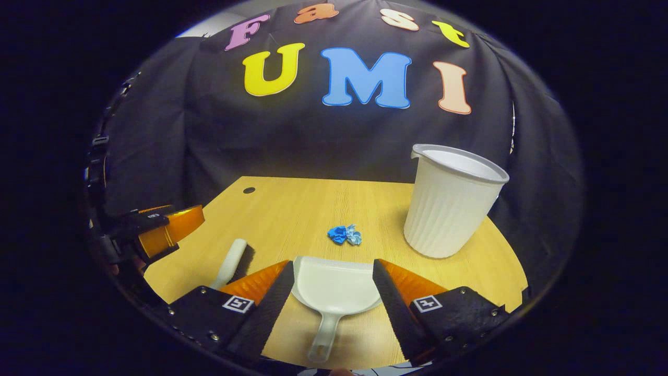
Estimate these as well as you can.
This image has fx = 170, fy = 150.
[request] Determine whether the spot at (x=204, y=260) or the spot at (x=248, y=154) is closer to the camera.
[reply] the spot at (x=204, y=260)
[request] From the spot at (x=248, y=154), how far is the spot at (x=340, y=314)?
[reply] about 0.764 meters
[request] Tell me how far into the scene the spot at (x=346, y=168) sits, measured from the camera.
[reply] about 0.688 meters
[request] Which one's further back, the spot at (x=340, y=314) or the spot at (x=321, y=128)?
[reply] the spot at (x=321, y=128)
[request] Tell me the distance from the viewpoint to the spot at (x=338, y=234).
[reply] about 0.401 meters
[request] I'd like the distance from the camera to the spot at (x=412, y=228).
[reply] about 0.358 meters
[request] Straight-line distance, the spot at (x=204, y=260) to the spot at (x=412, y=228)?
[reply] about 0.510 meters
